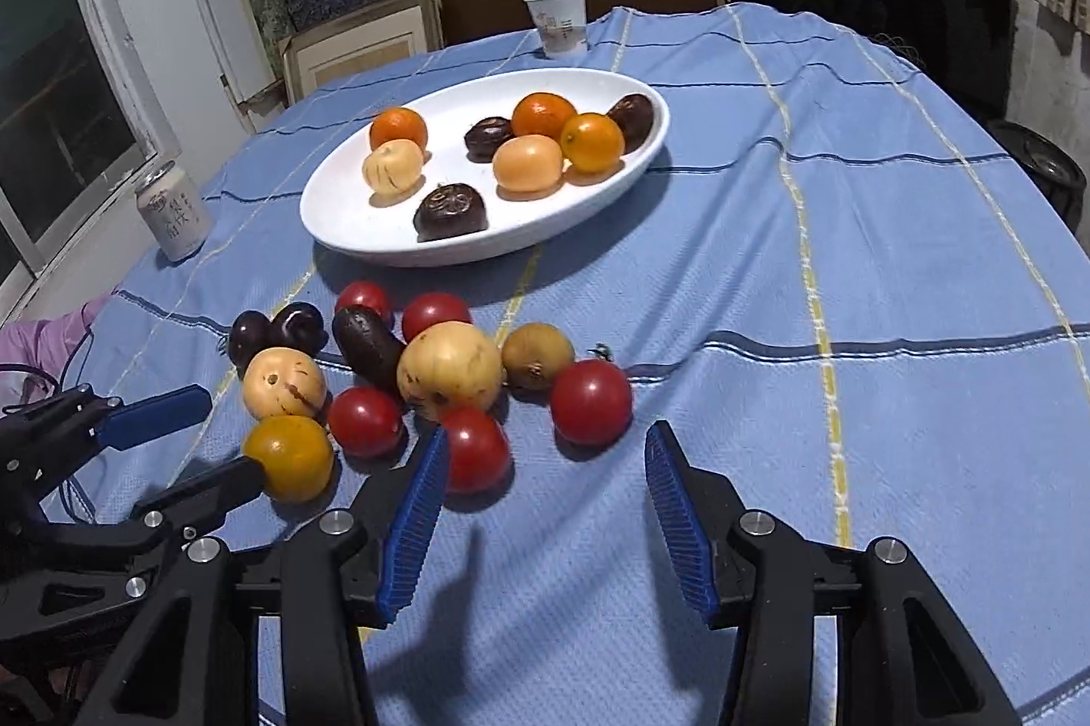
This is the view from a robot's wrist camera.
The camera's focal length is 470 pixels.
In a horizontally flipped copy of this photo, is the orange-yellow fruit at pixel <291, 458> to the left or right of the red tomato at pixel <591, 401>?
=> right
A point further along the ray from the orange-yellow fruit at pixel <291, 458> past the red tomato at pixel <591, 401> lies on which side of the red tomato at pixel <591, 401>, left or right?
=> right
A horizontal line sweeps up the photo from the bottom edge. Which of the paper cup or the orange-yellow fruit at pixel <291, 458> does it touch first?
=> the orange-yellow fruit
